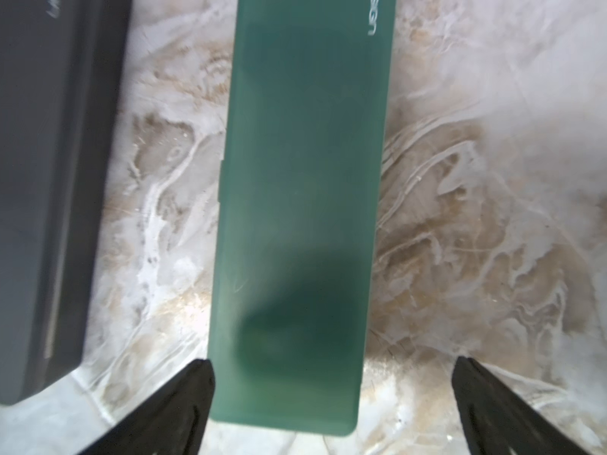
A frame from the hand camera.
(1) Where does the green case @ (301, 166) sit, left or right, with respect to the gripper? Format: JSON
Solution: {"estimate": "left"}
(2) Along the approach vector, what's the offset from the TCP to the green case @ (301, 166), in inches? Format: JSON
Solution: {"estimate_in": 1.8}
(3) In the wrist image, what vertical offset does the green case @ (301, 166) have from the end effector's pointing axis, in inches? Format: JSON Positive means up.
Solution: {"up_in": 2.4}
